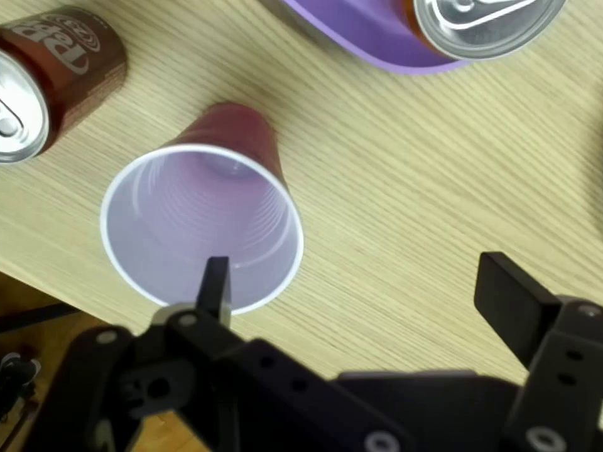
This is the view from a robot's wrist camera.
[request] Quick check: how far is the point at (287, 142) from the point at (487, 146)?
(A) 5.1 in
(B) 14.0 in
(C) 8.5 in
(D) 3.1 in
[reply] A
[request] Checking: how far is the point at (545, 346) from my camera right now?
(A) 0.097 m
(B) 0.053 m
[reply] A
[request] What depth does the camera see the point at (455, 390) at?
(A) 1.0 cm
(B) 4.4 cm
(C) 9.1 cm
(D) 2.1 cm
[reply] C
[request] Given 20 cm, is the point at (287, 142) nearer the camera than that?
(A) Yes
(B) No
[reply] B
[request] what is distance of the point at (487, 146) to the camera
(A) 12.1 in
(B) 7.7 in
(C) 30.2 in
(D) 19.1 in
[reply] A
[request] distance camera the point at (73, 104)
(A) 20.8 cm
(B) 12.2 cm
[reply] A
